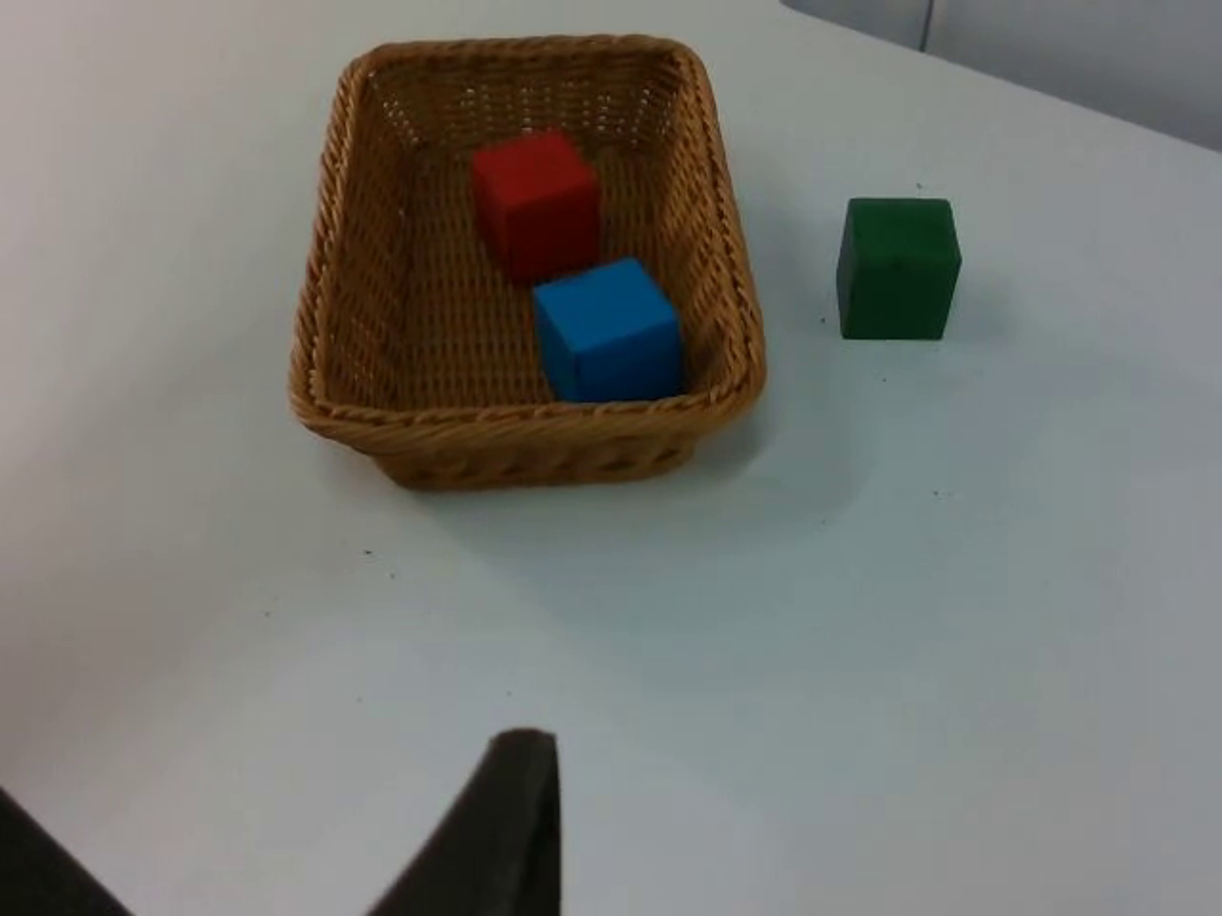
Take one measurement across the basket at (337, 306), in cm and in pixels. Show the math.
Physical span ≈ 19.6 cm
Edge pixels: (306, 271), (747, 253)
Span in pixels = √((747 - 306)² + (271 - 253)²) = 441 px
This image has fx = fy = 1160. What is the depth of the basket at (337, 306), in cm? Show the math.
Depth = focal length × physical span / span in pixels = 1160 × 19.6 / 441 = 51.6 cm
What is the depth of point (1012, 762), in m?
0.428
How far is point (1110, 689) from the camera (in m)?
0.448
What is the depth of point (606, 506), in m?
0.509
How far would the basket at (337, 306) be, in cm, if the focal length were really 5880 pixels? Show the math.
Depth = focal length × physical span / span in pixels = 5880 × 19.6 / 441 = 261.3 cm
